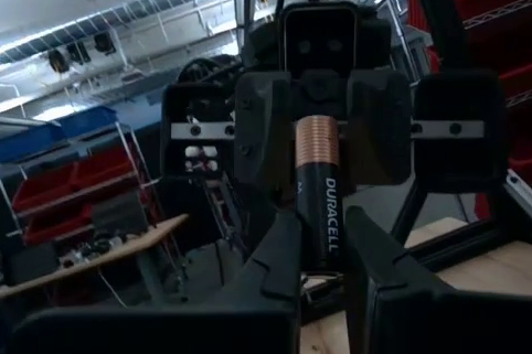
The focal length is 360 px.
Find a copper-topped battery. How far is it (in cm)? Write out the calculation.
Pixel: (316, 127)
Opposite edges: (296, 141), (338, 141)
Apparent size = 338 - 296 = 42 px
Actual size ≈ 1.3 cm
Depth = focal length · actual size / apparent size = 360 · 1.3 / 42 = 11.1 cm
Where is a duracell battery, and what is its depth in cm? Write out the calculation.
Pixel: (318, 197)
Opposite edges: (297, 194), (340, 192)
Apparent size = √((340 - 297)² + (194 - 192)²) = 43 px
Actual size ≈ 1.2 cm
Depth = focal length · actual size / apparent size = 360 · 1.2 / 43 = 10.0 cm
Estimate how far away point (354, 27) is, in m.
0.212
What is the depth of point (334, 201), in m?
0.098
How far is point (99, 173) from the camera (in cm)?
327.5
